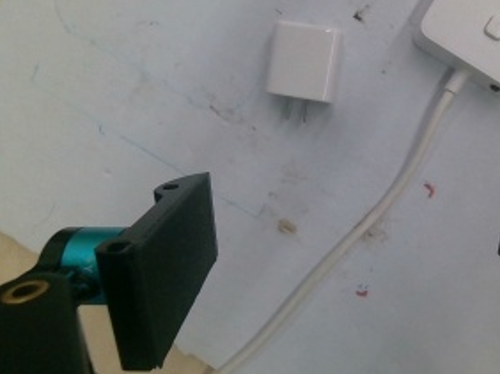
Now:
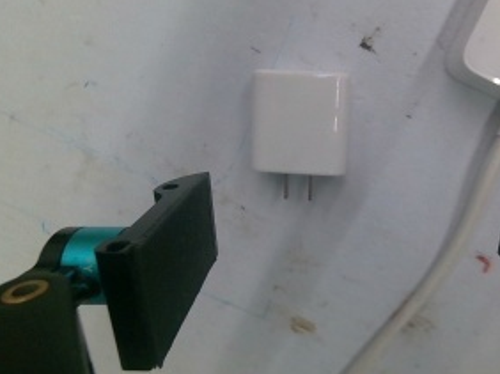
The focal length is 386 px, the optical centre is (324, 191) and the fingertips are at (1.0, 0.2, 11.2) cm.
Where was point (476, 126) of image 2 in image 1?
[431, 84]
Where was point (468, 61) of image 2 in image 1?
[424, 29]
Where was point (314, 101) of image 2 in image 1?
[316, 47]
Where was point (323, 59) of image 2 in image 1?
[326, 23]
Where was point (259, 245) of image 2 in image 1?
[262, 158]
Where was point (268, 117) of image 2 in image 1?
[282, 55]
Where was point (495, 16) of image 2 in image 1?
[445, 1]
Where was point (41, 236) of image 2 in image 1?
[97, 135]
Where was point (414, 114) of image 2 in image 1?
[387, 70]
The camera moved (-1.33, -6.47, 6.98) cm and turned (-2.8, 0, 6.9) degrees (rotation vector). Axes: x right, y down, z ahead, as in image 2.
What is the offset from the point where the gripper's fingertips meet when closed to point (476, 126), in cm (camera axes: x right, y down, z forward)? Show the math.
In image 1: (431, 84)
Lens distortion: small
Corrected for the turn = (431, 84) rotated by (2.8, 0, -6.9) degrees = (418, 51)
Parallax in y = 51 − 126 = -75 px
Pixels from centre = 51 − 191 = -140 px
Depth = (focal length × move down − pixels from centre × move ahead) ÷ parallax = (386 × (-6.47) − (-140) × 6.98) ÷ (-75) = (-2497.42 − (-977.2)) ÷ (-75) = -1520.22 ÷ (-75) = 20.3 cm
Right of the camera = (x − centre x) × depth ÷ focal length = (476 − 324) × 20.3 ÷ 386 = 8.0 cm
Down from the camera = (y − centre y) × depth ÷ focal length = (126 − 191) × 20.3 ÷ 386 = -3.4 cm
Offset = (right, down, depth) − fingertips = (8.0, -3.4, 20.3) − (1.0, 0.2, 11.2) = (7.0, -3.6, 9.1) cm
Between the fingers? no
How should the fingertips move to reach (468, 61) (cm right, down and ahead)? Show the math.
In image 1: (424, 29)
Lens distortion: small
Corrected for the turn = (424, 29) rotated by (2.8, 0, -6.9) degrees = (404, -5)
Parallax in y = -5 − 61 = -66 px
Pixels from centre = -5 − 191 = -196 px
Depth = (focal length × move down − pixels from centre × move ahead) ÷ parallax = (386 × (-6.47) − (-196) × 6.98) ÷ (-66) = (-2497.42 − (-1368.08)) ÷ (-66) = -1129.34 ÷ (-66) = 17.1 cm
Right of the camera = (x − centre x) × depth ÷ focal length = (468 − 324) × 17.1 ÷ 386 = 6.4 cm
Down from the camera = (y − centre y) × depth ÷ focal length = (61 − 191) × 17.1 ÷ 386 = -5.8 cm
Offset = (right, down, depth) − fingertips = (6.4, -5.8, 17.1) − (1.0, 0.2, 11.2) = (5.4, -6.0, 5.9) cm
Between the fingers? no
